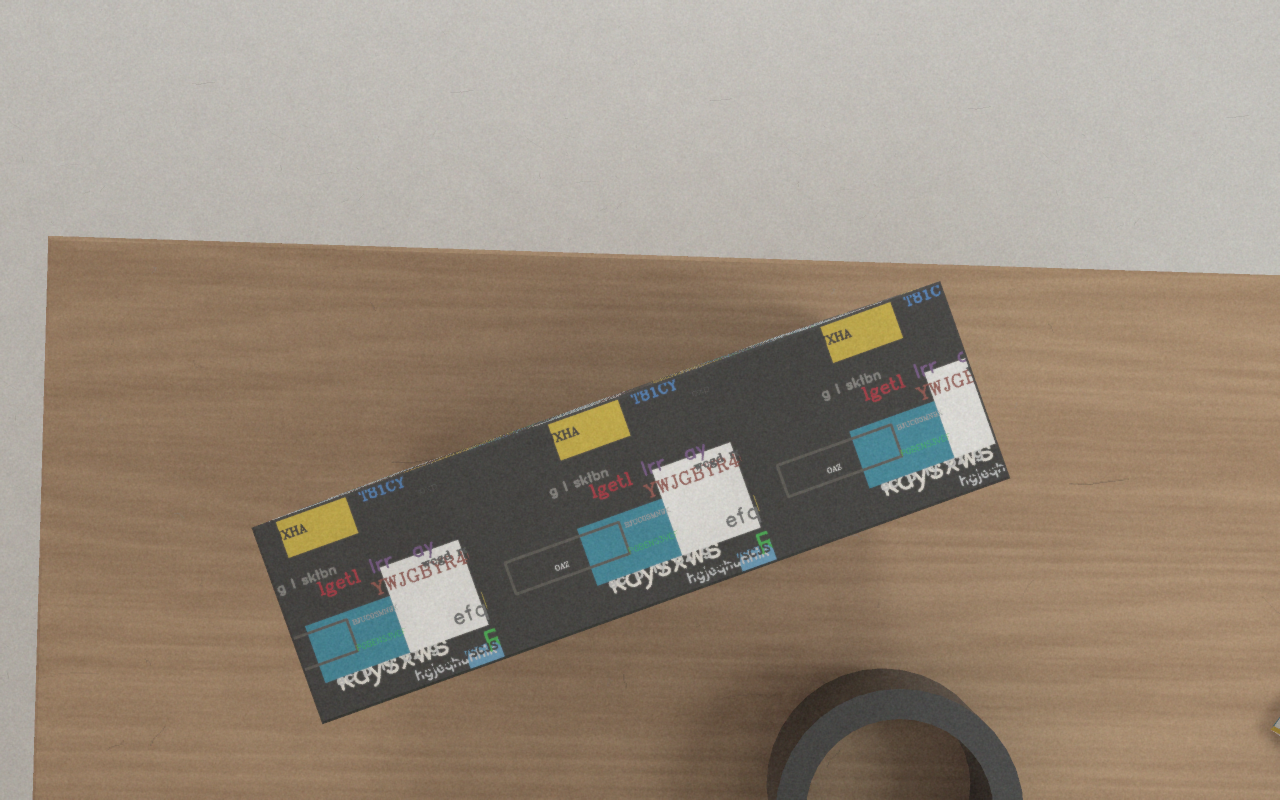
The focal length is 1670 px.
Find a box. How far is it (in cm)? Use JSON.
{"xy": [630, 501], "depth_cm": 44.9}
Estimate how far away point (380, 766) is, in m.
0.722
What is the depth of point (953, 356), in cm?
44.9
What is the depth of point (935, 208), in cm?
143.7
